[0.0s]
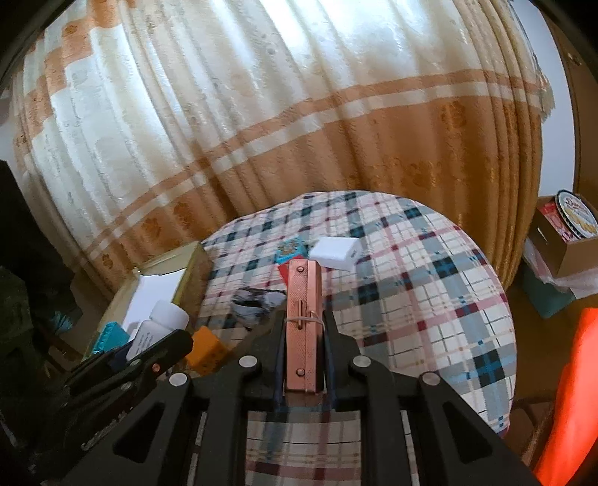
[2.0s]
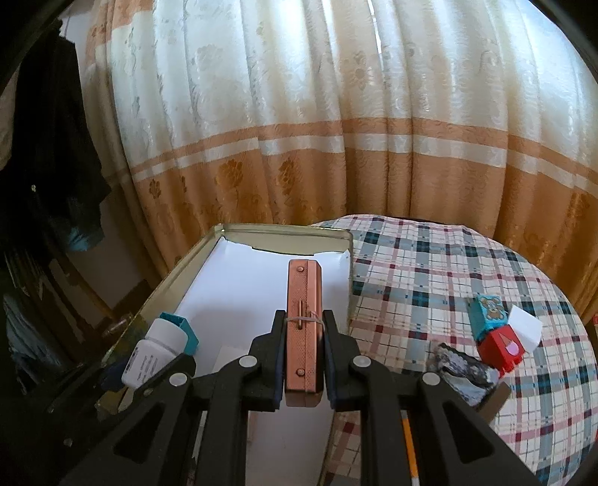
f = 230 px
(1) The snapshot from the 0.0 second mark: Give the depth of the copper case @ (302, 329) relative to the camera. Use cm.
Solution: 10.1
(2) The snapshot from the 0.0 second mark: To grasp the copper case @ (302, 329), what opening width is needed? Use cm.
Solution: 1.7
